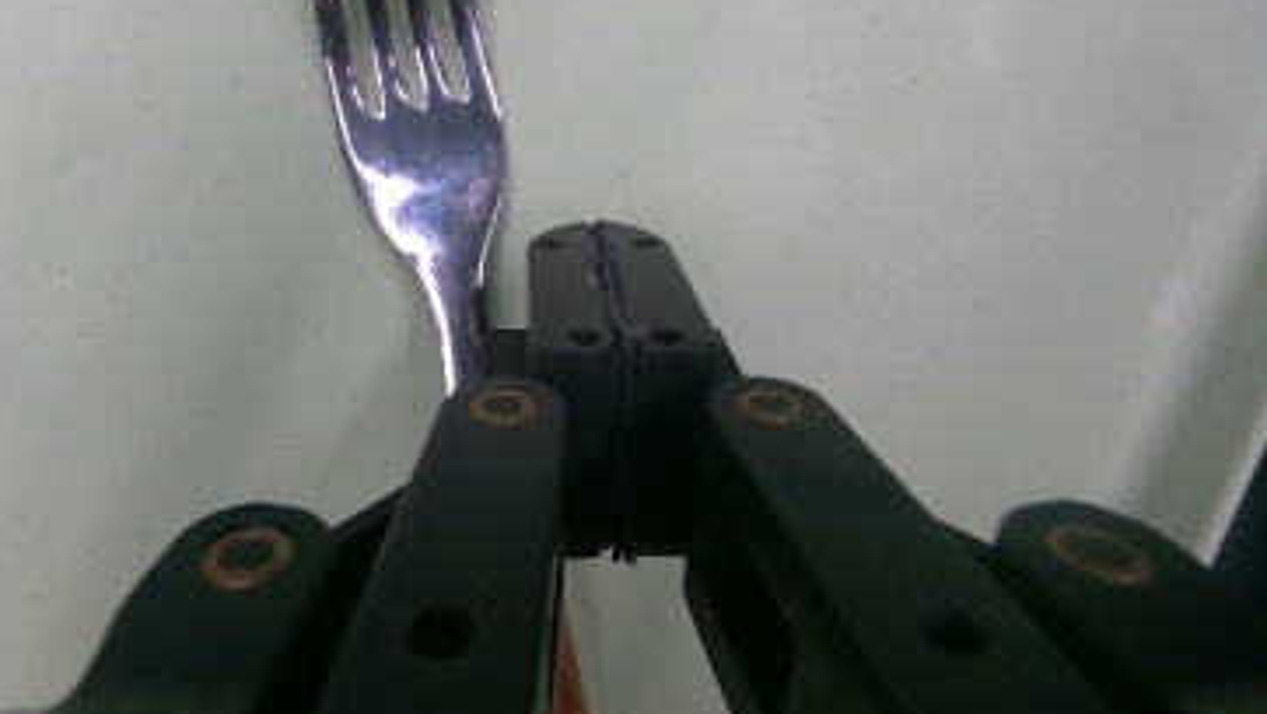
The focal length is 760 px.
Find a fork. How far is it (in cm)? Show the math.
Position in the image: (421, 134)
Edge pixels: (343, 152), (497, 120)
Apparent size = √((497 - 343)² + (152 - 120)²) = 157 px
True size ≈ 2.4 cm
Distance from the camera = focal length · true size / apparent size = 760 · 2.4 / 157 = 11.6 cm
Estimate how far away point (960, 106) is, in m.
0.13
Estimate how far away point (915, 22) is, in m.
0.12
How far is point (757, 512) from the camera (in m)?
0.07
